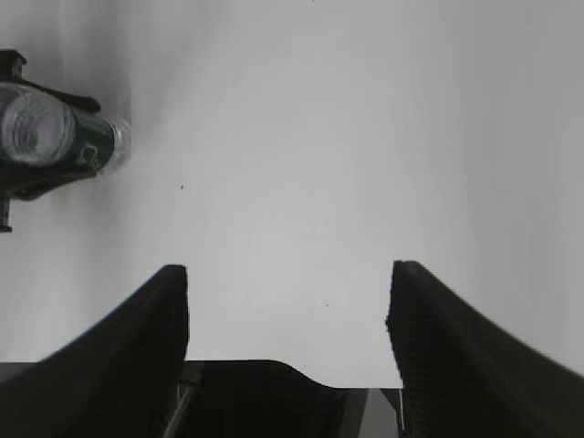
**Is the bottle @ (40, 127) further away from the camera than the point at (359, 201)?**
No.

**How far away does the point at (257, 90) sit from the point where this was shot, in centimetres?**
Approximately 41.9 centimetres.

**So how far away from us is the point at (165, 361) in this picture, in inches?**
Approximately 4.0 inches.

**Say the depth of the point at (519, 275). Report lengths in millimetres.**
Approximately 359 millimetres.

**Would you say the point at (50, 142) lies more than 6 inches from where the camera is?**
Yes.

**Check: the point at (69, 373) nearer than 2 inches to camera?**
No.

